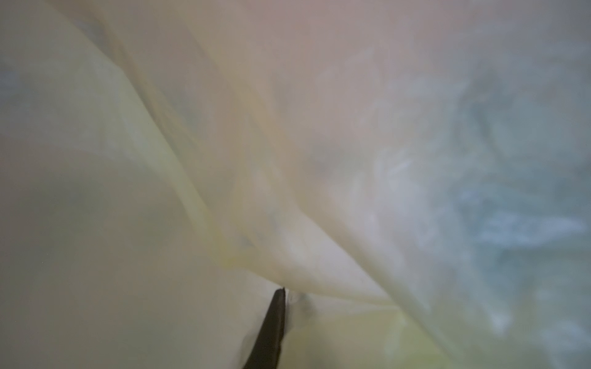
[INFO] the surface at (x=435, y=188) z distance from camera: 159 mm.
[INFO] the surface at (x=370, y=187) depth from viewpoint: 160 mm.
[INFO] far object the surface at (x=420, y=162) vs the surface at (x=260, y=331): The surface at (x=420, y=162).
